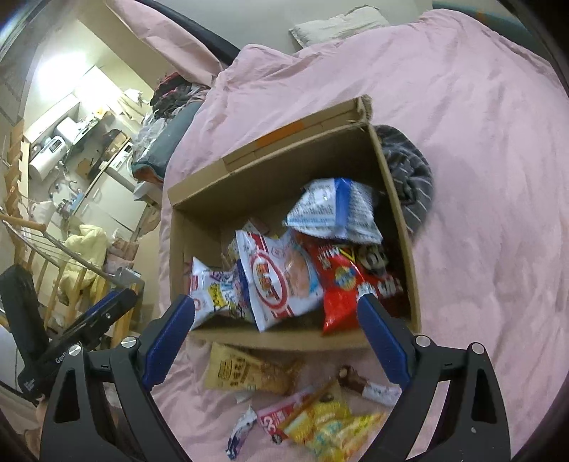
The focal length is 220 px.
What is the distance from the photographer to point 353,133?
17.6 centimetres

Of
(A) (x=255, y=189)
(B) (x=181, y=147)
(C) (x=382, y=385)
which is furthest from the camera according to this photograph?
(B) (x=181, y=147)

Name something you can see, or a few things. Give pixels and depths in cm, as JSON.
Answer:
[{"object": "grey cloth", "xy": [408, 177], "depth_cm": 23.0}]

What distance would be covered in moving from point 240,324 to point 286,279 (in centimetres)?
11.4

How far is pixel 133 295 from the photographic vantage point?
0.171m

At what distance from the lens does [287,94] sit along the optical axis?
64.7cm

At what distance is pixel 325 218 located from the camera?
0.193 meters

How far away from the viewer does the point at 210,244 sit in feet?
1.133

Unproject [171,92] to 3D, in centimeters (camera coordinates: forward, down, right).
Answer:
(75.0, -64.9, -46.6)

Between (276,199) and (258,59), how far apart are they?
823 mm

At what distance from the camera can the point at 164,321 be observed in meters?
0.083

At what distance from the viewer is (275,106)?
62.1cm

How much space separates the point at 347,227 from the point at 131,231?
2666mm

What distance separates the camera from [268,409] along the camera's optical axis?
0.207 m

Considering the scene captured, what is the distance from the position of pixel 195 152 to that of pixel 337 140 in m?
0.468

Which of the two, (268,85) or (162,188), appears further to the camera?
(268,85)

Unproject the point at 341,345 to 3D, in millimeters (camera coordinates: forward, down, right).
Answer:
(146, 83, 50)
